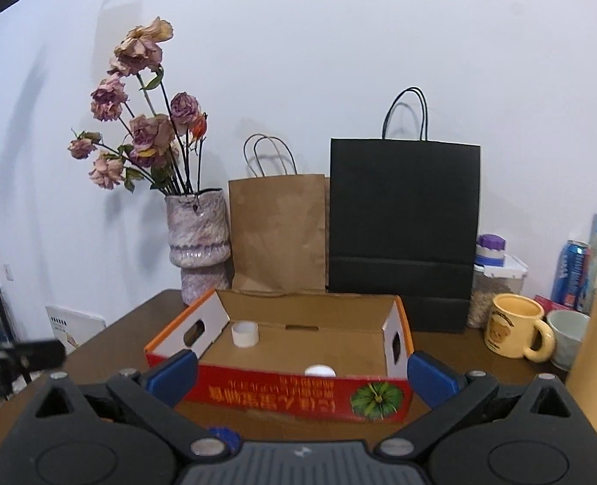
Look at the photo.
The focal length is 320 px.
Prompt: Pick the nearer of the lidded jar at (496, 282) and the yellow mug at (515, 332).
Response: The yellow mug, I think.

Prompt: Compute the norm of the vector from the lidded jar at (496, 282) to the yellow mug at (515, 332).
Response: About 106 mm, straight-line.

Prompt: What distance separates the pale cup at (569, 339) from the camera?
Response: About 330 mm from the camera.

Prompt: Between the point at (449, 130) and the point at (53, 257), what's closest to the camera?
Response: The point at (449, 130) sits closer.

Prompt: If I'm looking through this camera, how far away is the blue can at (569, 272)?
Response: Around 485 mm.

